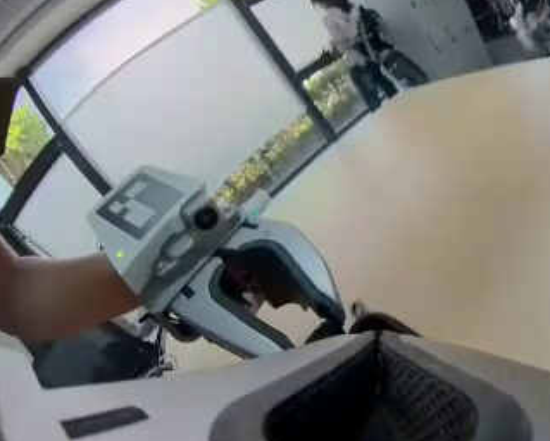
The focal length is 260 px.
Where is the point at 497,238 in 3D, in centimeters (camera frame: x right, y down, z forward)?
(19.9, 2.0, 18.0)

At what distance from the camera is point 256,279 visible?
8.79 inches

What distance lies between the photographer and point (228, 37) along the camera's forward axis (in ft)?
6.435

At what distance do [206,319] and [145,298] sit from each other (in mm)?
52

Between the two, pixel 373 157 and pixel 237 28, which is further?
pixel 237 28

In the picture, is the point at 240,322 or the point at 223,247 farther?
the point at 223,247

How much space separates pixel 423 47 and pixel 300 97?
1136mm

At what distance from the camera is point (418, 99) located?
57.6 cm

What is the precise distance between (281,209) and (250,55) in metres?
1.909

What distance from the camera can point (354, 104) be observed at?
2.318m

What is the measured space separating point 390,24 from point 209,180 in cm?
200.8

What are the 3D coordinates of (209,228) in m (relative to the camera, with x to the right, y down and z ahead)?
(-0.050, 0.006, 0.211)

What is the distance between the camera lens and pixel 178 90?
79.05 inches

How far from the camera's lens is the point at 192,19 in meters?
1.875

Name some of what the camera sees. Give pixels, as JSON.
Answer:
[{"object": "case", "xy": [380, 324]}]

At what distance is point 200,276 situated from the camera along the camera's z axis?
0.618 feet

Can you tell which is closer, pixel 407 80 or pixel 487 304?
pixel 487 304

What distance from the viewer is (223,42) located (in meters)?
1.966
